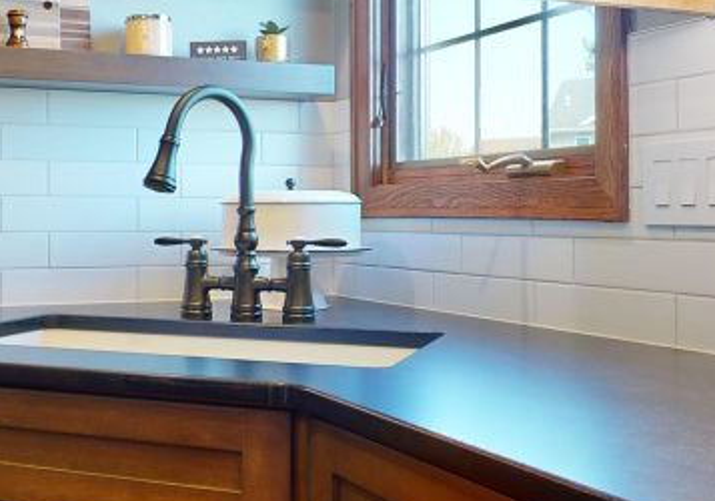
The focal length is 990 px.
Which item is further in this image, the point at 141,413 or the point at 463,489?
the point at 141,413

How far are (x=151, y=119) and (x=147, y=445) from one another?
1070 millimetres

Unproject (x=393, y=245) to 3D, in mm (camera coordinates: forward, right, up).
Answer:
(2169, 75, 11)

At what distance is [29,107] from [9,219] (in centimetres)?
25

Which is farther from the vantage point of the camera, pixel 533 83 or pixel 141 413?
pixel 533 83

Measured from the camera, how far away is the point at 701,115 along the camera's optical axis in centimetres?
146

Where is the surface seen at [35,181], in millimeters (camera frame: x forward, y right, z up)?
(2089, -699, 150)

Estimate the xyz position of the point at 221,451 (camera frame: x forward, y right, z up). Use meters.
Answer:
(1.27, -0.18, -0.26)

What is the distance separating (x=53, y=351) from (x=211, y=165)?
90 cm

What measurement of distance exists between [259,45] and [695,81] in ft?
3.47

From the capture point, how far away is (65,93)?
2109mm

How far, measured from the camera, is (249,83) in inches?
82.3

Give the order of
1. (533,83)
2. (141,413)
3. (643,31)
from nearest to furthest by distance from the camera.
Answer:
(141,413)
(643,31)
(533,83)

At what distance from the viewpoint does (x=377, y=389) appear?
116 centimetres

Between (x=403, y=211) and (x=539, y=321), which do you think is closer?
(x=539, y=321)

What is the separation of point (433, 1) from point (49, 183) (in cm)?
93

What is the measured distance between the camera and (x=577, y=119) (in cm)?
176

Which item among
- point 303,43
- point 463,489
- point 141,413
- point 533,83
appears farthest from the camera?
point 303,43

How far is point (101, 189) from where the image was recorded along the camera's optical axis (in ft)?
7.06

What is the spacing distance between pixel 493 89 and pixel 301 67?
42 cm

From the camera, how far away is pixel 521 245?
180 centimetres

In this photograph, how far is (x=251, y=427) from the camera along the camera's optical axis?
1.25 meters

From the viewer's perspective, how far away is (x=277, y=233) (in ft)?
6.32
